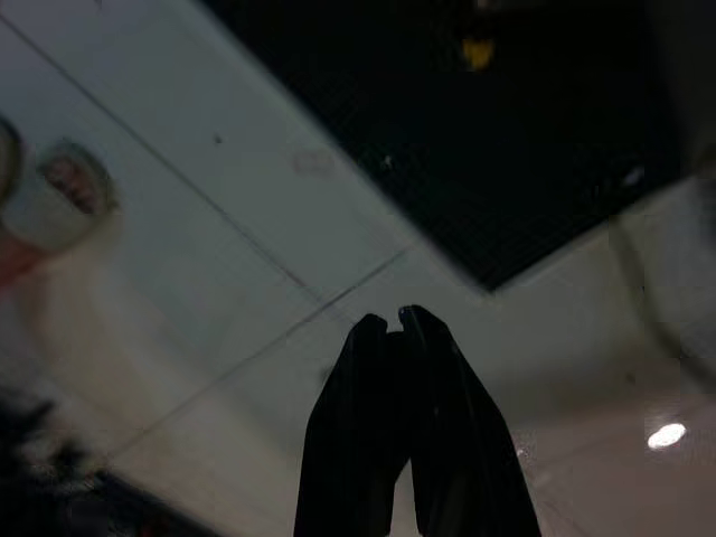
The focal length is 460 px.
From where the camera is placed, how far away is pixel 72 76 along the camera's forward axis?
0.532 meters

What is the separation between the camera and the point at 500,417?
7.9cm

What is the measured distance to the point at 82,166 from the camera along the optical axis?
0.567 metres

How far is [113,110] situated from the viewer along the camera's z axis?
1.746ft

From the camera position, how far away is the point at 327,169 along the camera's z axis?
21.51 inches

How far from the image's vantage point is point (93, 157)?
56.3cm

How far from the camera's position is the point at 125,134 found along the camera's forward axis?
545 millimetres

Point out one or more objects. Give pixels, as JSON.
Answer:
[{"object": "tape roll", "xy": [46, 201]}]
